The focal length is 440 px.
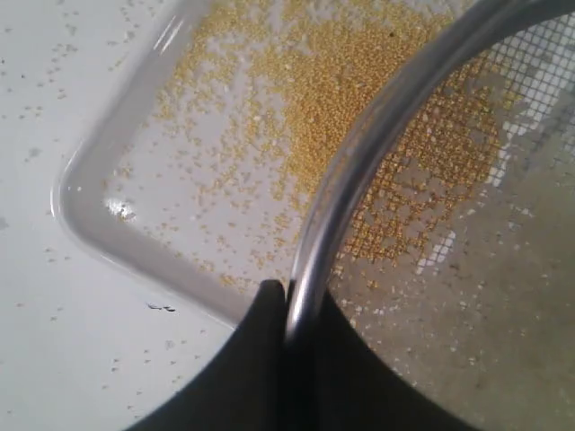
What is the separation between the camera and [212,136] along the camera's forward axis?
8.76 inches

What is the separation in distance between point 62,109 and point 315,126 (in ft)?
0.395

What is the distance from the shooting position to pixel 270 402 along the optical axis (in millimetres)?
67

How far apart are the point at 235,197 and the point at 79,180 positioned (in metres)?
0.076

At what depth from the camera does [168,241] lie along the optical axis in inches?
9.00

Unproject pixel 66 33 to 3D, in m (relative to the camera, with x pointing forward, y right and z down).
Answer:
(0.207, -0.102, -0.075)

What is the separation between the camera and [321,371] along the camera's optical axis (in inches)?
2.98

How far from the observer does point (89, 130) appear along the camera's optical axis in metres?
0.213

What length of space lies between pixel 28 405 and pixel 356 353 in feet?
0.730

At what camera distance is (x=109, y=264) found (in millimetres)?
226

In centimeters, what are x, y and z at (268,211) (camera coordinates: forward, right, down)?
(23.1, -1.0, 0.8)

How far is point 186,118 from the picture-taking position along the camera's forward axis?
0.721ft

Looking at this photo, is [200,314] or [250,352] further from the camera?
[200,314]

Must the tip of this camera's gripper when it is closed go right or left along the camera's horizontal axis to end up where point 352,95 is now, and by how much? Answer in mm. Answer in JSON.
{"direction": "right", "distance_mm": 30}

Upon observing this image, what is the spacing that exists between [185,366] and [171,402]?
190 millimetres

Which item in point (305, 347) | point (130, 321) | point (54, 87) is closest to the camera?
point (305, 347)

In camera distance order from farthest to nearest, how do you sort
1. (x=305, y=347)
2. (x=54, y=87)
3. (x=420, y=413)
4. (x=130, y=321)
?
(x=130, y=321) → (x=54, y=87) → (x=305, y=347) → (x=420, y=413)

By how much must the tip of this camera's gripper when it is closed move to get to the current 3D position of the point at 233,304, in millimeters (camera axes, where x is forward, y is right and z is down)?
(120, -31, 27)

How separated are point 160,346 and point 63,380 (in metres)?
0.051

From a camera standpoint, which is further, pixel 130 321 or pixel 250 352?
pixel 130 321

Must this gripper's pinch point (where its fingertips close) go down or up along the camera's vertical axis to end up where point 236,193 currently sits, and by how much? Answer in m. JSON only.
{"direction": "up", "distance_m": 0.033}

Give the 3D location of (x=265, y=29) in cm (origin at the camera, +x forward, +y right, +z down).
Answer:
(21.4, -1.0, -8.0)

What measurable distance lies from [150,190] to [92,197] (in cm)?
2.8

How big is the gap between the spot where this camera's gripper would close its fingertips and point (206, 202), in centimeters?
12.0

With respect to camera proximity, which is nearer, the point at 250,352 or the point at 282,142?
the point at 250,352

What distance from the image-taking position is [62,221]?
0.717 ft

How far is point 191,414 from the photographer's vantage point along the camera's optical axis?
62mm
